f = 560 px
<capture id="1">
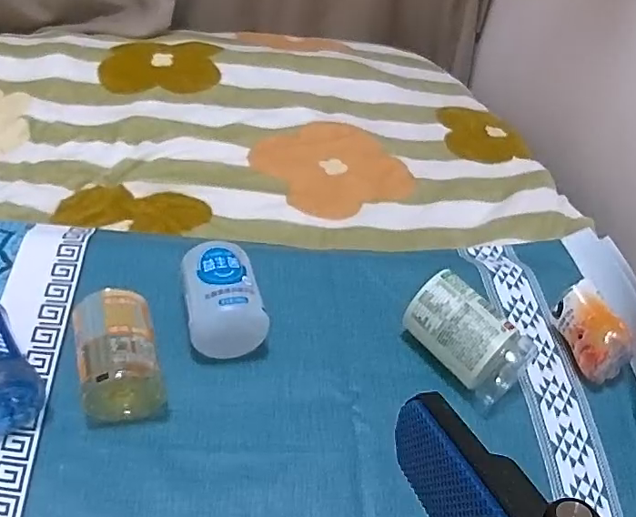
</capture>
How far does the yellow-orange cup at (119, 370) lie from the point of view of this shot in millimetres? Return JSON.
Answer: {"value_mm": 339}
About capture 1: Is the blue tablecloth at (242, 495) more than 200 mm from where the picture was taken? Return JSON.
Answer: {"value": true}
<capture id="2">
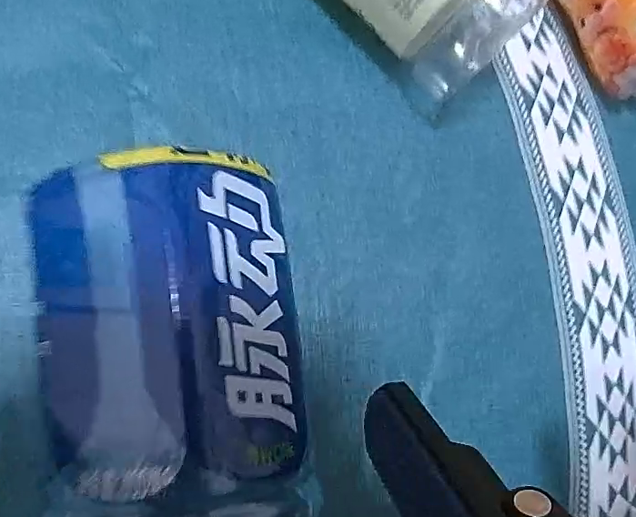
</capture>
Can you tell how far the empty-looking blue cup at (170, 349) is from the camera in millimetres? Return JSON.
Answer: {"value_mm": 100}
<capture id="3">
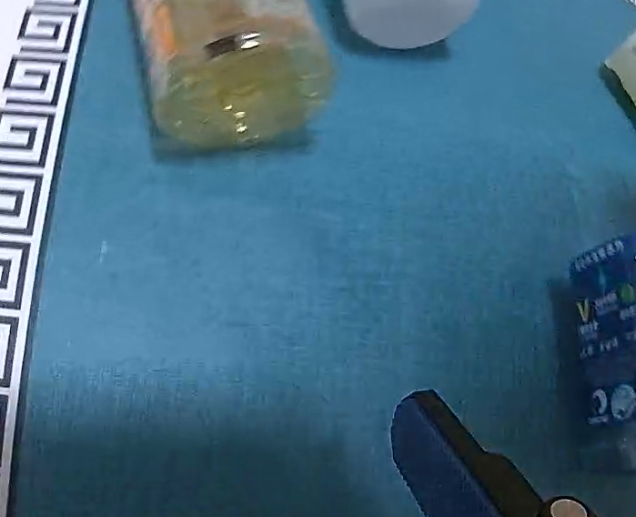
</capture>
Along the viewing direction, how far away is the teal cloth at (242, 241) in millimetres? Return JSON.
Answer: {"value_mm": 188}
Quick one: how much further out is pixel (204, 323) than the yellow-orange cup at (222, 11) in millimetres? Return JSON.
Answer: {"value_mm": 27}
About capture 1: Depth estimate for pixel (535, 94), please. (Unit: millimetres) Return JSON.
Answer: {"value_mm": 1322}
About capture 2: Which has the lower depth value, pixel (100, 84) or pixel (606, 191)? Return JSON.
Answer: {"value": "pixel (100, 84)"}
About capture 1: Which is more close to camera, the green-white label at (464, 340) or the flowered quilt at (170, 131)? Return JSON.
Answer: {"value": "green-white label"}
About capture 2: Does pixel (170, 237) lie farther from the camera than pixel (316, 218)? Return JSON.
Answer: {"value": false}
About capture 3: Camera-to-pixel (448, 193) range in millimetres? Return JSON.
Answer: {"value_mm": 225}
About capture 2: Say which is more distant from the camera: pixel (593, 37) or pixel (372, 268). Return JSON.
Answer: {"value": "pixel (593, 37)"}
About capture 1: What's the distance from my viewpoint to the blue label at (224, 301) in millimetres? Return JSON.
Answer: {"value_mm": 397}
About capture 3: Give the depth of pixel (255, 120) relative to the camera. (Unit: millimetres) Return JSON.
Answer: {"value_mm": 185}
